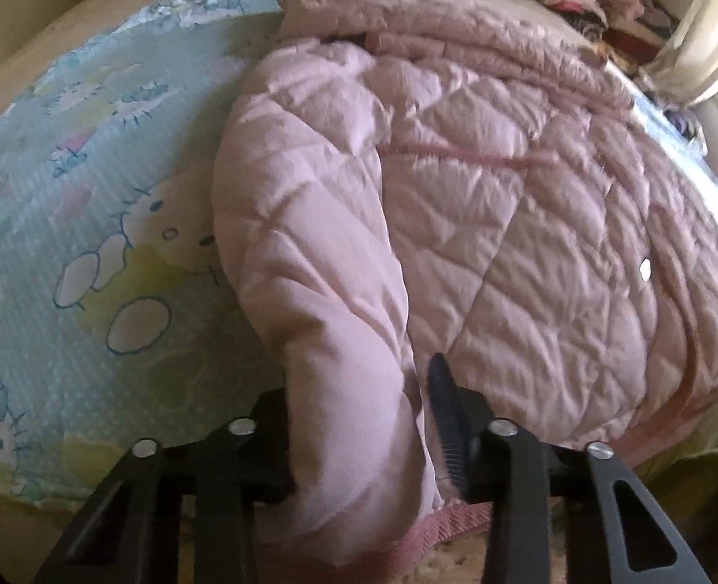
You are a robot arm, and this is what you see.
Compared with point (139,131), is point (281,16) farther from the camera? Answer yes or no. yes
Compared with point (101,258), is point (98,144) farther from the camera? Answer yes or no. yes
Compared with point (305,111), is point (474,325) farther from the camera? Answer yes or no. no
